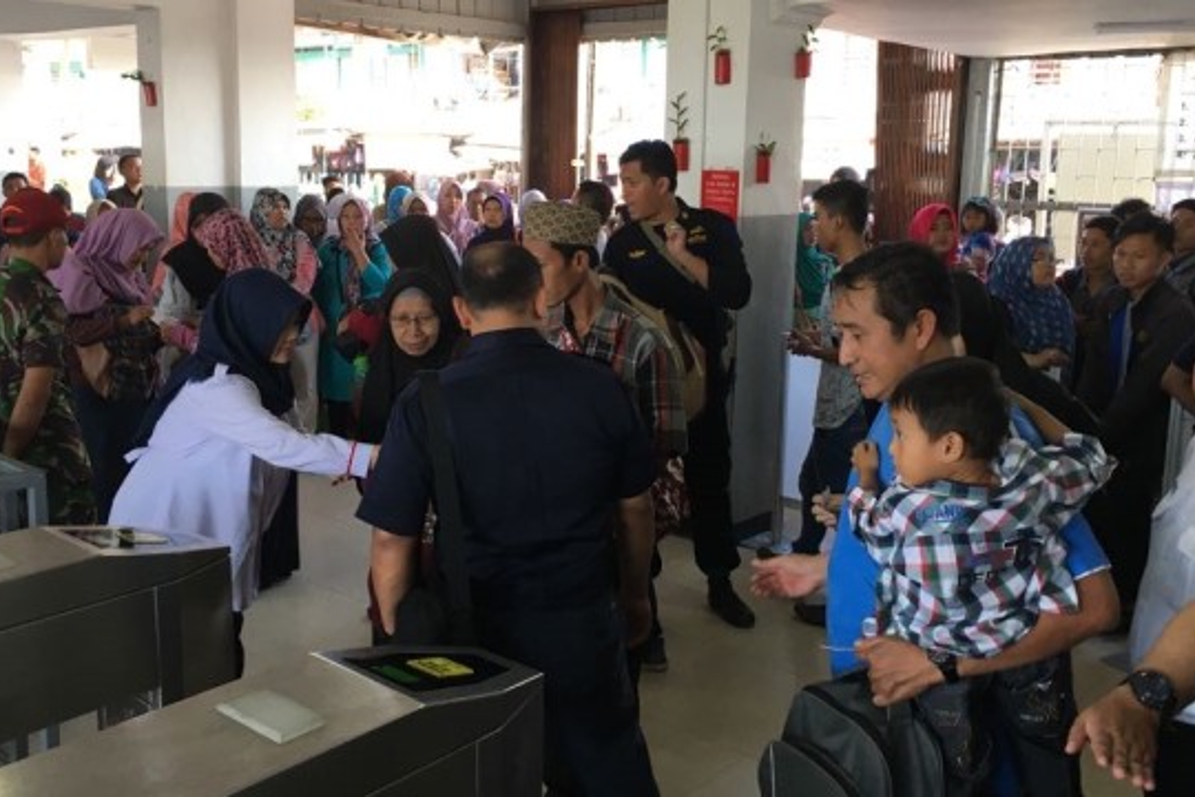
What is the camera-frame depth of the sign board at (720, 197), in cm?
480.9
